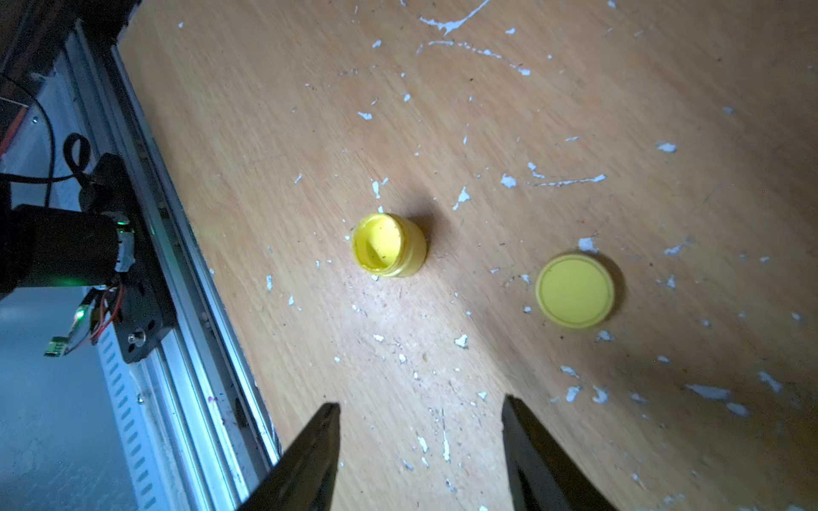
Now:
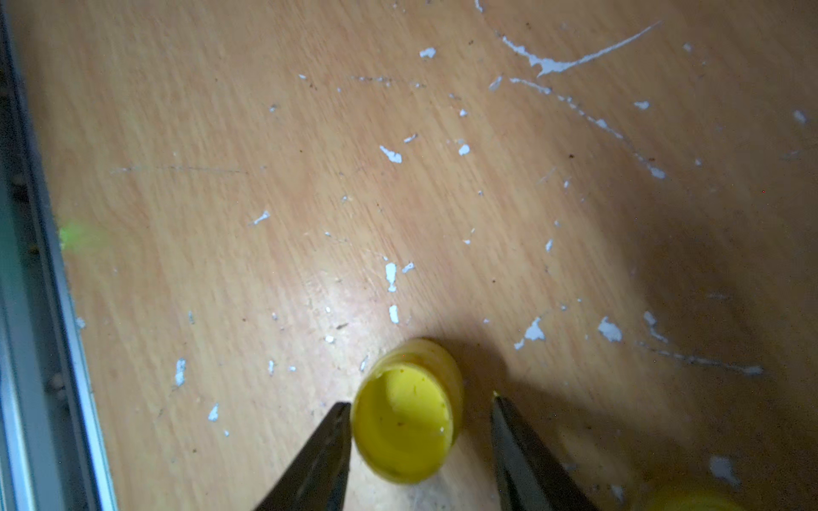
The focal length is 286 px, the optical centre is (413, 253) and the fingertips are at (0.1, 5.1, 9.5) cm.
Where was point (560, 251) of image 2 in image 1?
[472, 141]
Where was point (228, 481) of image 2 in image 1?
[305, 335]
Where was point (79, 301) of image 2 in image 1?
[208, 259]
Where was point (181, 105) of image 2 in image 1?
[243, 126]
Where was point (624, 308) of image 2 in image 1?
[515, 164]
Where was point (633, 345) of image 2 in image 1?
[523, 186]
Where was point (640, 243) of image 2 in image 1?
[520, 120]
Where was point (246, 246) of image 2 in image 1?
[292, 198]
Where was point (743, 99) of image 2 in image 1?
[574, 5]
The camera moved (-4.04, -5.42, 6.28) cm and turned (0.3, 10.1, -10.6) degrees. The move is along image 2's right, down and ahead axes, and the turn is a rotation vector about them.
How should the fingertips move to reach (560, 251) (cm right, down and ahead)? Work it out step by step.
Same point in image 1: (472, 141)
Lens distortion: small
Corrected for the turn = (472, 141) rotated by (-0.3, -10.1, 10.6) degrees = (440, 153)
Parallax in x = 440 - 560 = -120 px
Pixels from centre = 440 - 413 = 27 px
Depth = (focal length · move right - pixels from centre · move ahead) / parallax = (286 · (-4.04) - 27 · 6.28) / (-120) = (-1155.44 - 169.56) / (-120) = -1325 / (-120) = 11.0 cm
Right of the camera = (x - centre x) · depth / focal length = (560 - 413) · 11.0 / 286 = 5.7 cm
Down from the camera = (y - centre y) · depth / focal length = (251 - 253) · 11.0 / 286 = -0.1 cm
From the fingertips = (right, down, depth) - fingertips = (5.7, -0.1, 11.0) - (0.1, 5.1, 9.5) = (5.6, -5.2, 1.5) cm
Between the fingers? no
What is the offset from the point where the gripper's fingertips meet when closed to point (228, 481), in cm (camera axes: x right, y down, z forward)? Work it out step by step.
Same point in image 1: (305, 335)
Lens distortion: small
Corrected for the turn = (305, 335) rotated by (-0.3, -10.1, 10.6) degrees = (227, 316)
Parallax in y = 316 - 481 = -165 px
Pixels from centre = 316 - 253 = 63 px
Depth = (focal length · move down - pixels from centre · move ahead) / parallax = (286 · (-5.42) - 63 · 6.28) / (-165) = (-1550.12 - 395.64) / (-165) = -1945.76 / (-165) = 11.8 cm
Right of the camera ≈ -7.7 cm
Down from the camera ≈ 8.8 cm
From the fingertips = (right, down, depth) - fingertips = (-7.7, 8.8, 11.8) - (0.1, 5.1, 9.5) = (-7.8, 3.7, 2.3) cm
Between the fingers? no
